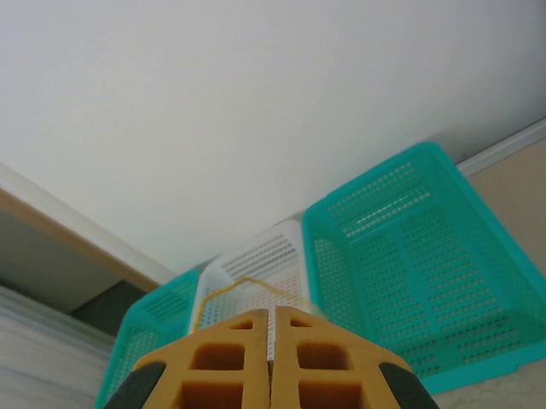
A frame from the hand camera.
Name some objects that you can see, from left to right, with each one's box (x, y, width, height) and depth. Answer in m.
- teal plastic basket: [95, 270, 104, 139], 0.866 m
- white plastic basket: [190, 220, 121, 140], 0.694 m
- yellow string: [192, 277, 133, 55], 0.698 m
- teal plastic basket: [303, 143, 243, 251], 0.555 m

